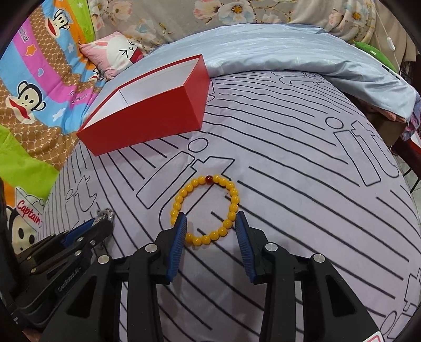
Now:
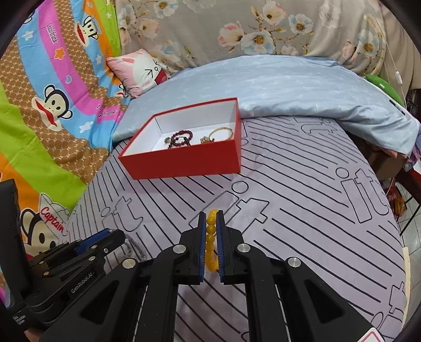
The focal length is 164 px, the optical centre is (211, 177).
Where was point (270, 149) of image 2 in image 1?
[239, 101]
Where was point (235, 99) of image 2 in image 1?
[200, 56]
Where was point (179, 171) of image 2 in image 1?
[135, 137]
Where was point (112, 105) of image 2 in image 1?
[85, 89]
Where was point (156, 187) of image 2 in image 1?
[112, 160]
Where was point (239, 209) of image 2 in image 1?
[194, 172]
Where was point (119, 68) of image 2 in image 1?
[92, 52]
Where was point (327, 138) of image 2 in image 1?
[311, 88]
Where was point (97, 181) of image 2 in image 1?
[66, 166]
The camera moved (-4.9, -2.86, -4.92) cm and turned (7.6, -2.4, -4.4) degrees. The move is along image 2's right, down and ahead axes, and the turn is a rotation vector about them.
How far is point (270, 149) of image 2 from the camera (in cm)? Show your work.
Same point in image 1: (239, 101)
Lens distortion: too large to triangulate
Depth by eye ~ 28.2 cm
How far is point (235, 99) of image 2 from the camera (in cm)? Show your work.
Same point in image 1: (200, 56)
Lens distortion: too large to triangulate
Depth by eye ~ 34.2 cm
